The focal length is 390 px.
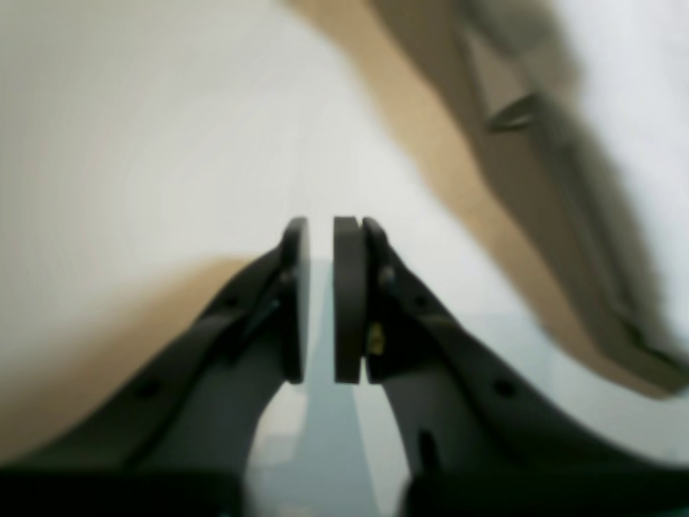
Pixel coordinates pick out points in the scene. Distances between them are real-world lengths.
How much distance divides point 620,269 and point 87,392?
0.196 meters

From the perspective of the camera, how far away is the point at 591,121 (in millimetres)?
125

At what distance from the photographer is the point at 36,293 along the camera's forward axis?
0.142 m

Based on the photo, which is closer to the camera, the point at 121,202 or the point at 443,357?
the point at 443,357

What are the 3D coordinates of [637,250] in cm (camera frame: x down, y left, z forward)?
(-0.2, -9.5, 12.9)

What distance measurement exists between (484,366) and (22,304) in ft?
0.537

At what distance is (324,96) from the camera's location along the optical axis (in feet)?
0.490

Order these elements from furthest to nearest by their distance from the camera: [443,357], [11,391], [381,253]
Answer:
1. [11,391]
2. [381,253]
3. [443,357]

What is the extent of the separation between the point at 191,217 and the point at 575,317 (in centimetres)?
14.8

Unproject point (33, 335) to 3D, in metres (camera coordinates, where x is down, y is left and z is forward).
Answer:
(0.029, 0.117, 0.141)

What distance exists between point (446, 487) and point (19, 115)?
0.623 ft

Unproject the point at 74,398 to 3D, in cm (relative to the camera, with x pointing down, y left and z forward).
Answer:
(5.2, 10.1, 14.0)

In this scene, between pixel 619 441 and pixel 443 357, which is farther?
pixel 619 441

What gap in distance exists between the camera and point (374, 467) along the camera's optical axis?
0.464 ft

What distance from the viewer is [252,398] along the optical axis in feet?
0.277

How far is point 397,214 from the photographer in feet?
0.484

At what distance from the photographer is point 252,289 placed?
88mm

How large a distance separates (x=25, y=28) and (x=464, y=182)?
7.13 inches

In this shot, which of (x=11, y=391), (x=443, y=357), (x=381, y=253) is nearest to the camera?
(x=443, y=357)

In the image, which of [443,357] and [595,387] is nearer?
[443,357]

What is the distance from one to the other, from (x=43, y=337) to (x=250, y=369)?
11.2 centimetres

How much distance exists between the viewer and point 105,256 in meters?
0.144

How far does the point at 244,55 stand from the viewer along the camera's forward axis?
149 millimetres
